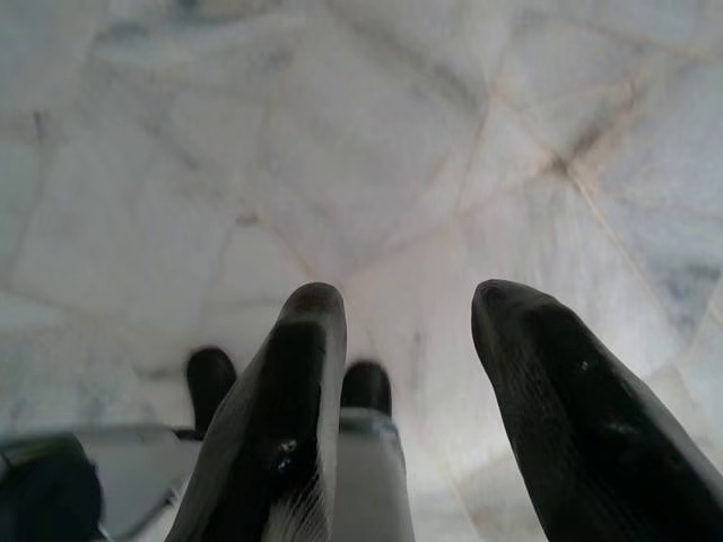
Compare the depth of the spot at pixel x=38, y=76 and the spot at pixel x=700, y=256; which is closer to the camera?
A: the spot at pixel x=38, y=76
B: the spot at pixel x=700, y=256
B
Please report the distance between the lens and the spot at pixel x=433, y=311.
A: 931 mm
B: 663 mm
B
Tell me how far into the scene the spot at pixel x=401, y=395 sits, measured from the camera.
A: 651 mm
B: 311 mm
A
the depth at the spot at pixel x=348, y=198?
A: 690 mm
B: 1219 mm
A
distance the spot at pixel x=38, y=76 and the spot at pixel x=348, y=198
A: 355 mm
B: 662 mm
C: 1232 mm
B
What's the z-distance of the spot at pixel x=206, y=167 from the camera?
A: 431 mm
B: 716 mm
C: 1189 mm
B
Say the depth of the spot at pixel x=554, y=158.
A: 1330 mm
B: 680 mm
B
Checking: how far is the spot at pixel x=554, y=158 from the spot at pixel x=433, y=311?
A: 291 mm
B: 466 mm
A
